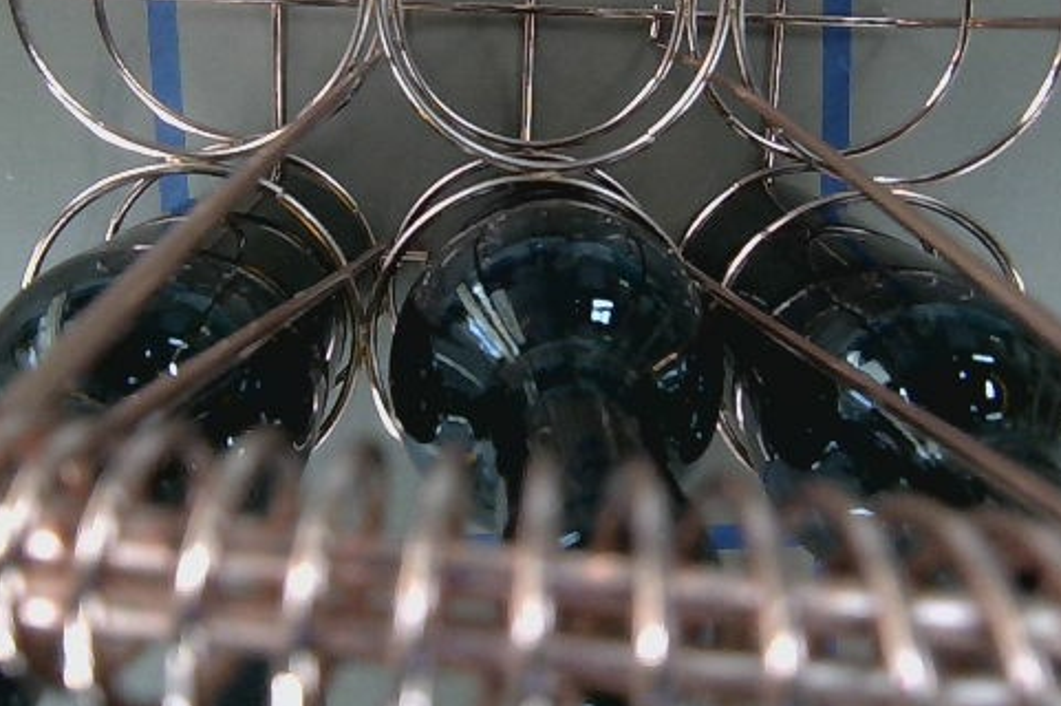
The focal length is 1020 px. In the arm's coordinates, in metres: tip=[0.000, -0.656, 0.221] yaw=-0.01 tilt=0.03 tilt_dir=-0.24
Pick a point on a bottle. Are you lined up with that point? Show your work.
Bottle: at (876, 301)
Where the gripper would land: (594, 606)
Gap right in the picture: about 0.065 m
Gap up in the picture: about 0.038 m
Picture right, in the arm's axes = (cos(yaw), sin(yaw)) = (cos(-0.01), sin(-0.01)) = (1.000, -0.010)
Picture up, in the arm's axes = (-sin(yaw), cos(yaw)) = (0.010, 1.000)
Move = gap right * picture right + gap up * picture up = 0.065 * (1.000, -0.010) + 0.038 * (0.010, 1.000) = (0.065, 0.037) m
Target = tip + move = (0.000, -0.656) + (0.065, 0.037) = (0.065, -0.619) m
Distance to move = sqrt(0.065^2 + 0.037^2) = 0.075 m
Lined up (within 0.02 m)? 0.075 >= 0.02, so no
